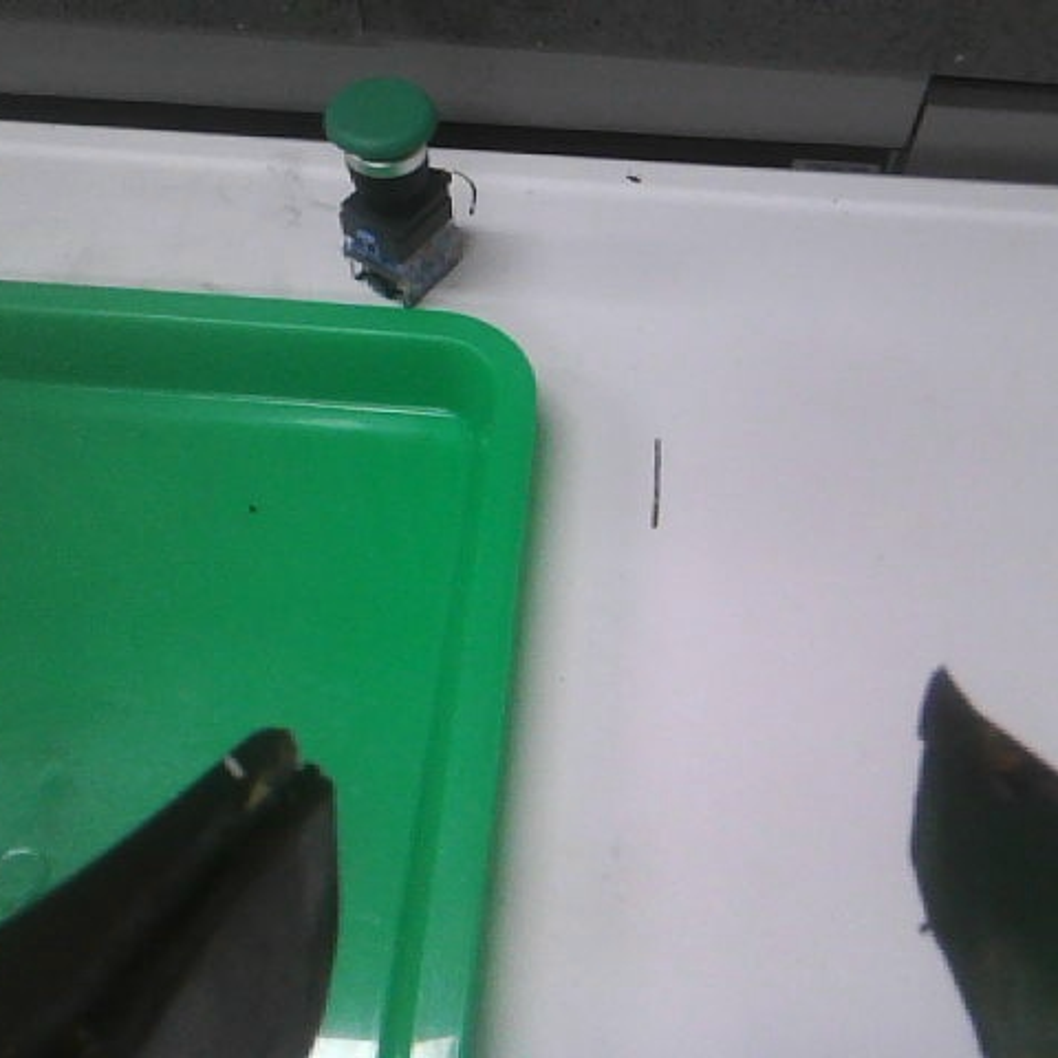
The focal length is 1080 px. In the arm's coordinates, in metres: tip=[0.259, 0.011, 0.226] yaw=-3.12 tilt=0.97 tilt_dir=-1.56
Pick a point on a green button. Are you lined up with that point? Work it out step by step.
Green button: pixel (378, 120)
Going straight down, the gripper lands: below the picture
Error right in the picture ≈ -0.076 m
Error up in the picture ≈ 0.276 m
Picture right, in the arm's axes = (cos(yaw), sin(yaw)) = (cos(-3.12), sin(-3.12)) = (-1.000, -0.022)
Picture up, in the arm's axes = (-sin(yaw), cos(yaw)) = (0.022, -1.000)
Move = error right * picture right + error up * picture up = -0.076 * (-1.000, -0.022) + 0.276 * (0.022, -1.000) = (0.082, -0.274) m
New position = tip + move = (0.259, 0.011) + (0.082, -0.274) = (0.341, -0.263) m
Distance to move = sqrt(0.082^2 + (-0.274)^2) = 0.286 m
Lined up (within 0.02 m)? 0.286 >= 0.02, so no
